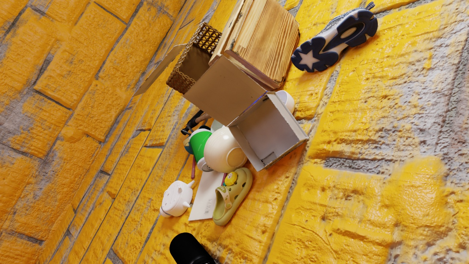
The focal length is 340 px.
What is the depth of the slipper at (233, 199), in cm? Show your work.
Opposite edges: (248, 168), (213, 221)
Physical size across the view ≈ 18.7 cm
Apparent size = √((248 − 213)² + (221 − 168)²) = 64 px
Distance from the camera = focal length × physical size / apparent size = 340 × 18.7 / 64 = 99.3 cm
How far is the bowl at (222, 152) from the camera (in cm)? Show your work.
Opposite edges: (211, 134), (234, 170)
Physical size across the view ≈ 13.3 cm
Apparent size = √((234 − 211)² + (170 − 134)²) = 43 px
Distance from the camera = focal length × physical size / apparent size = 340 × 13.3 / 43 = 105.2 cm
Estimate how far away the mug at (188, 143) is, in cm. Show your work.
Opposite edges: (210, 128), (188, 153)
Physical size across the view ≈ 13.0 cm
Apparent size = √((210 − 188)² + (153 − 128)²) = 33 px
Distance from the camera = focal length × physical size / apparent size = 340 × 13.0 / 33 = 133.9 cm
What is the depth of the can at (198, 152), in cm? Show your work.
Opposite edges: (201, 128), (202, 171)
Physical size across the view ≈ 14.9 cm
Apparent size = √((202 − 201)² + (171 − 128)²) = 43 px
Distance from the camera = focal length × physical size / apparent size = 340 × 14.9 / 43 = 117.8 cm
